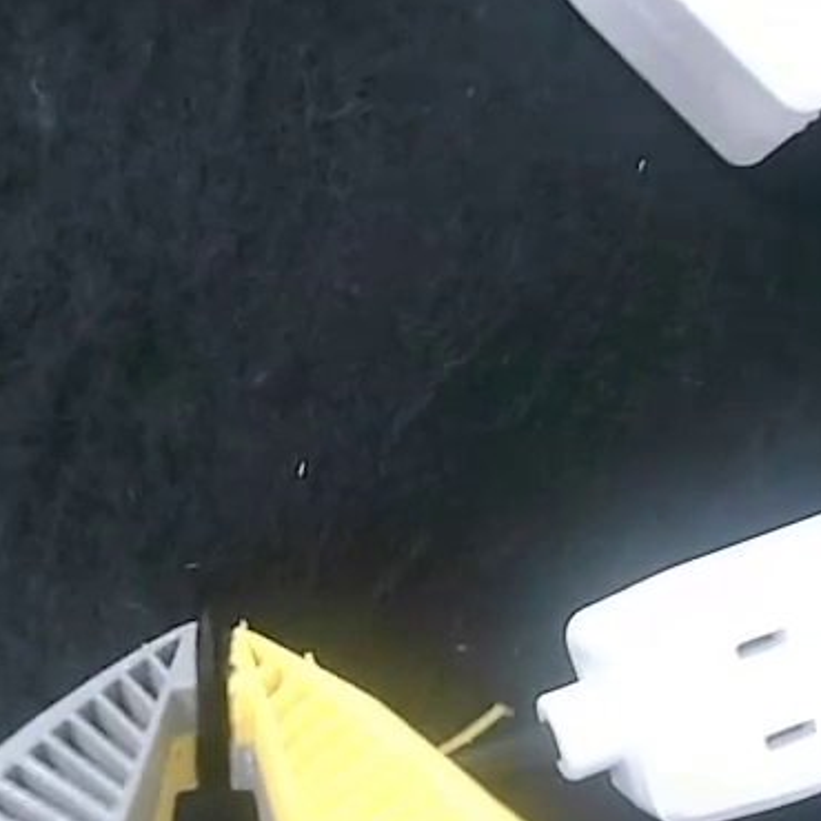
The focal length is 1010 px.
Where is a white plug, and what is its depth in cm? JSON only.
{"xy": [793, 662], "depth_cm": 12.3}
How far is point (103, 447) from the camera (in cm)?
13.2
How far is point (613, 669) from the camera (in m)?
0.127
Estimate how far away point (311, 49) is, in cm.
13.7
